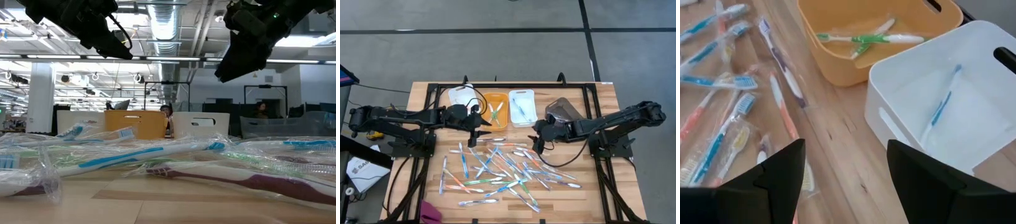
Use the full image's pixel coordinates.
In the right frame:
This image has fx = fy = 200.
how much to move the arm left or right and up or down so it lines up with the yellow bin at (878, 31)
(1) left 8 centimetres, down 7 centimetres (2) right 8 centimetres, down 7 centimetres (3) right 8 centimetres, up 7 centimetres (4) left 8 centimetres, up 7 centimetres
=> 3
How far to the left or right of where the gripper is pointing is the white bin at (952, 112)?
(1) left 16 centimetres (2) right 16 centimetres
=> 2
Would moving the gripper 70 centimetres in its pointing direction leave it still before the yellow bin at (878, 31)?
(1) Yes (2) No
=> 2
